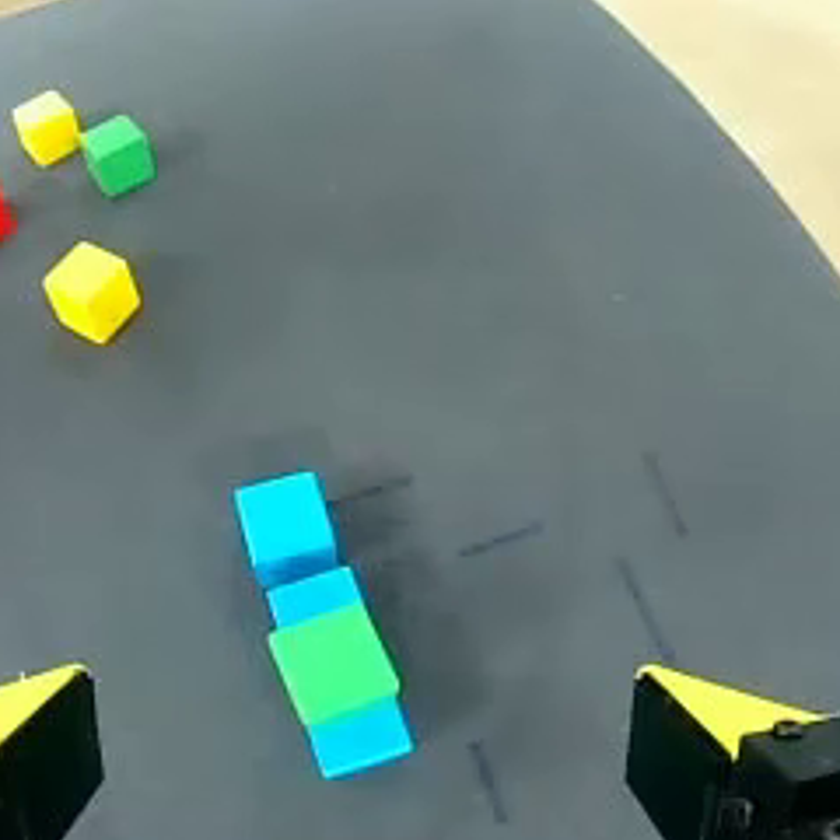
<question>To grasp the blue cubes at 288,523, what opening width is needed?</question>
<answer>3.1 centimeters</answer>
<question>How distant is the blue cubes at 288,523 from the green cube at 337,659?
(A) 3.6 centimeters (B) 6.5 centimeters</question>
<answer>B</answer>
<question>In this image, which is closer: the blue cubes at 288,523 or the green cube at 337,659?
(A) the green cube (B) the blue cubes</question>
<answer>A</answer>
